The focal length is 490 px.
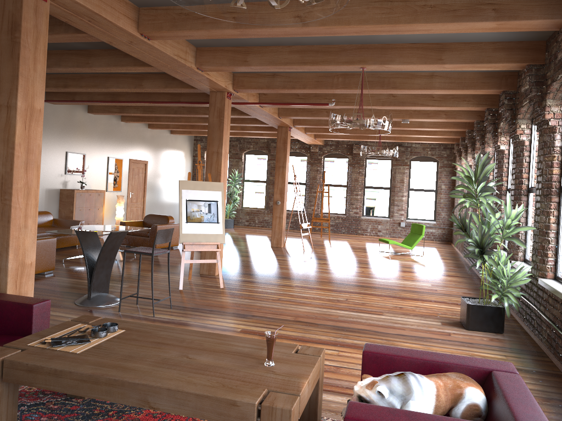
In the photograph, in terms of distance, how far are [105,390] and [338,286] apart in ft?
18.8

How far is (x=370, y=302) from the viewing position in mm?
6816

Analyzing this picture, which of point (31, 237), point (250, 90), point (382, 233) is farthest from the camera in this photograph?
point (382, 233)

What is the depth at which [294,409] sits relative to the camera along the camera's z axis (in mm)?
2218

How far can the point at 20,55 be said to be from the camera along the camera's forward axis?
3.85 m

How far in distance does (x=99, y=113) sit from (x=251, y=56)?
6.97 meters

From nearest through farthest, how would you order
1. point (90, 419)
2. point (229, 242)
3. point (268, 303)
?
point (90, 419) → point (268, 303) → point (229, 242)

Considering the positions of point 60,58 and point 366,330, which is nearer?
point 366,330

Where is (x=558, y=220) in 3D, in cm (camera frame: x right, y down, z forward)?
(308, 36, 540)

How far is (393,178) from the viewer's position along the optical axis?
54.0 feet

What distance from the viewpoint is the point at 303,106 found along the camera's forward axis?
9.33 meters

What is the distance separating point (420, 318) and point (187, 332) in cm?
379

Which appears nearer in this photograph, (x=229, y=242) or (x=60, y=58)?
(x=60, y=58)

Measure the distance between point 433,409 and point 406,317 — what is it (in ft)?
12.5

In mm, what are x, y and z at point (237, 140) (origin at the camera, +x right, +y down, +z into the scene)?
(-1576, -1738, 17784)

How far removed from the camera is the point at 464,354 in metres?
4.77

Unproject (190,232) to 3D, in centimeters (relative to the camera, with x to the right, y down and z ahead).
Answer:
(-134, 66, 715)

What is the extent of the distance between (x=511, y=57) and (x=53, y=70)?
6411 mm

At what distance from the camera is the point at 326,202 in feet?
56.2

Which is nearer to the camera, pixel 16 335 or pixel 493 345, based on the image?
pixel 16 335

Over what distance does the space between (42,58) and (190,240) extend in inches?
143

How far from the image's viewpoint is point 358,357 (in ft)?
14.9

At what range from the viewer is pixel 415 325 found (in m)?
5.75
